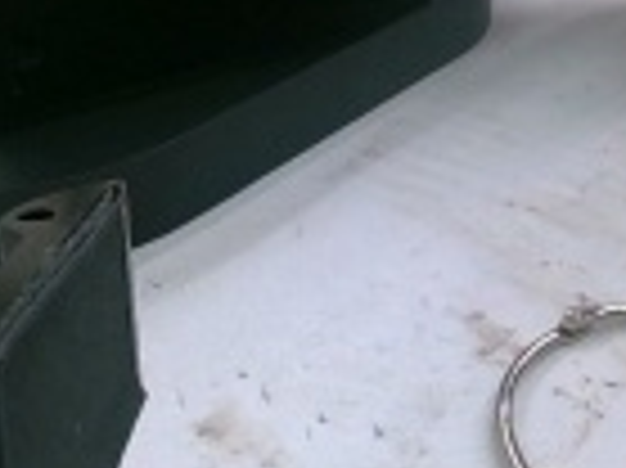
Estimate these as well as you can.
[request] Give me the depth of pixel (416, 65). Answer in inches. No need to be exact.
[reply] approx. 14 in
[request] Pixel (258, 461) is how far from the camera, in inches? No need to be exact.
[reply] approx. 9 in
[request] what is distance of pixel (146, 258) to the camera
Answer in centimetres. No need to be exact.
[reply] approx. 29 cm
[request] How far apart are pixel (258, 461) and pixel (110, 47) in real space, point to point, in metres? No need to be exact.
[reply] approx. 0.18 m
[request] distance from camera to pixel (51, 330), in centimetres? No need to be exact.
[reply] approx. 8 cm
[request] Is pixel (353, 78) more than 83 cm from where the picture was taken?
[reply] nope
